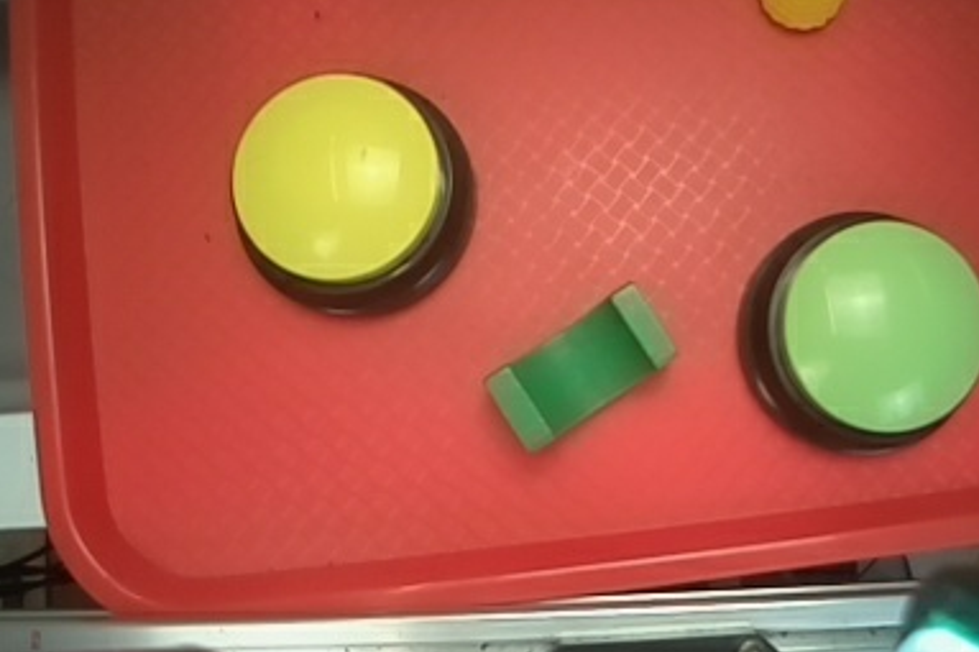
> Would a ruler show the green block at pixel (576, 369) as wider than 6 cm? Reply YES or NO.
NO
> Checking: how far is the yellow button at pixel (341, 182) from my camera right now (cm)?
about 27.9 cm
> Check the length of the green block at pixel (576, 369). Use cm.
about 6.1 cm
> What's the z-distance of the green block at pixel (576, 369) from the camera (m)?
about 0.295 m
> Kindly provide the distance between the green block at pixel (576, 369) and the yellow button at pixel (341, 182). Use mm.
about 101 mm
